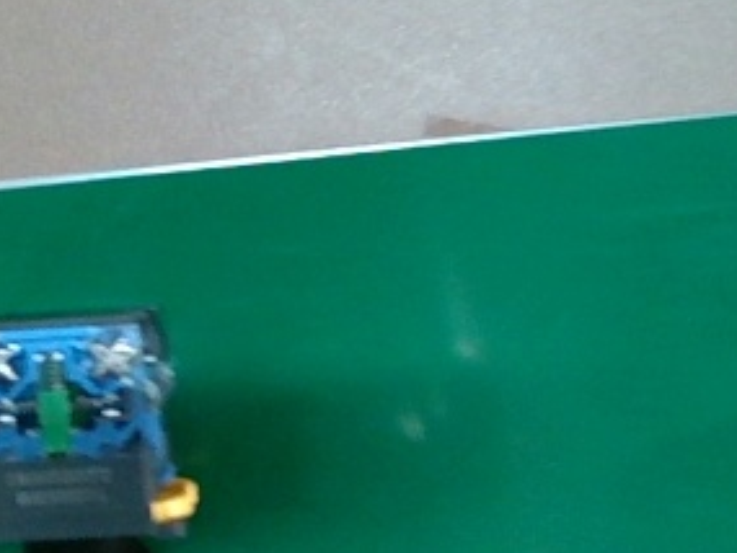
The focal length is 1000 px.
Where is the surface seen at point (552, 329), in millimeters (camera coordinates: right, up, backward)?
(36, -11, -201)

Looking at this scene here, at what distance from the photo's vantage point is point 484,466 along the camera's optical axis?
200 mm

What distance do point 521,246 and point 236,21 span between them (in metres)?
0.11

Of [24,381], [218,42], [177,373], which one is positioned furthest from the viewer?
[218,42]

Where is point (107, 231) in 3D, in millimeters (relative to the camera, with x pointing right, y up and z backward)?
(-51, 9, -194)

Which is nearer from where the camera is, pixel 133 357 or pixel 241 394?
pixel 133 357

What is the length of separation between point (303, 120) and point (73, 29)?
65 millimetres

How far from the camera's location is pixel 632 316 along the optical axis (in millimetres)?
202

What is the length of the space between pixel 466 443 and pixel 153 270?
2.79 inches

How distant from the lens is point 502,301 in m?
0.20

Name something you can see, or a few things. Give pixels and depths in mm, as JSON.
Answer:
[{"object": "green-capped button", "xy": [65, 494], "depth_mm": 175}]

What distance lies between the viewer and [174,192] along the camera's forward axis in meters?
0.20

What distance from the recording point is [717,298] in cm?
20.3

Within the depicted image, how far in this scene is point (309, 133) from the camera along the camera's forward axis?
267mm

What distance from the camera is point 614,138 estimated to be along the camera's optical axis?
20.1 cm

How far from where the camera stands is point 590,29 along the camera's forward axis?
0.27m

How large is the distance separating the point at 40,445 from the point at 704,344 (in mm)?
129
